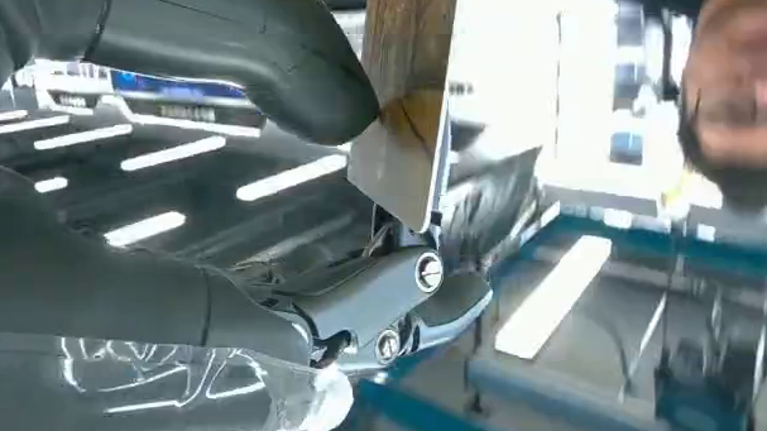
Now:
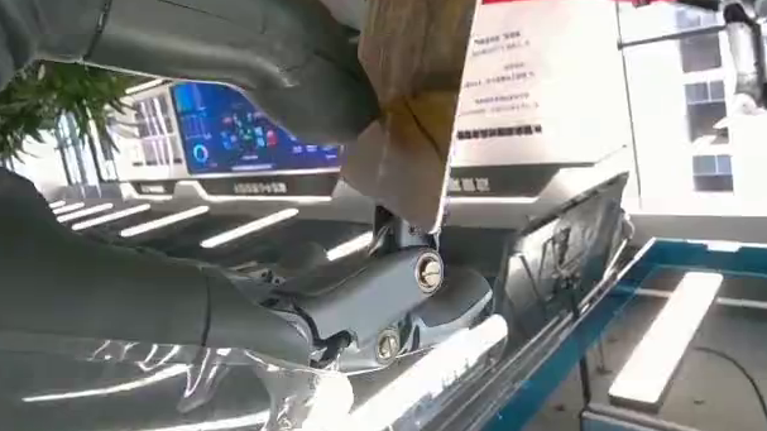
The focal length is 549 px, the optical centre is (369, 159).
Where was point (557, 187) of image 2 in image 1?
[478, 150]
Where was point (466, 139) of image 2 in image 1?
hidden
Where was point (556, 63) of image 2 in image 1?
[496, 27]
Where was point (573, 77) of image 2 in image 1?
[510, 43]
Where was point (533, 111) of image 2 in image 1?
[468, 71]
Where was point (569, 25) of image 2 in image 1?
out of view
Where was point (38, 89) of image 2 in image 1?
out of view
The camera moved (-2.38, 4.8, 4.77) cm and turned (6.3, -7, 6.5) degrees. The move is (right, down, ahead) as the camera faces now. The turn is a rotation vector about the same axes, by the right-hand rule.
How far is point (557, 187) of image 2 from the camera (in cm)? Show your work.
Match in image 1: (478, 150)
Lens distortion: small
Corrected for the turn = (478, 150) rotated by (-6.3, 7, -6.5) degrees = (552, 194)
Parallax in y = 194 - 187 = 7 px, too small to triangulate
Depth by eye: about 569.8 cm
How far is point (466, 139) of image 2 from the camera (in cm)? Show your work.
Match in image 1: hidden, so can't triangulate
Depth by eye: about 623.5 cm
